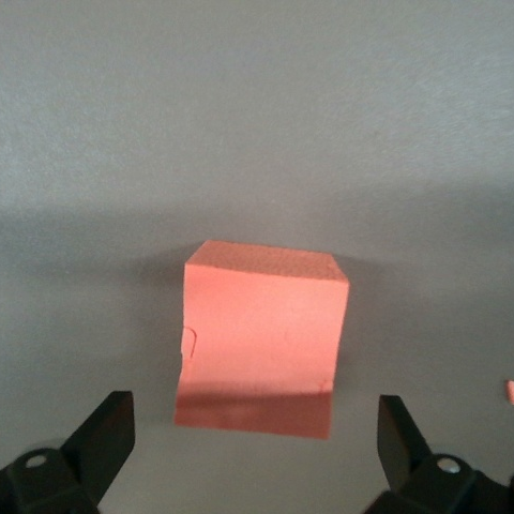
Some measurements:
Wrist camera up/down from the tool axis toward the orange block: up
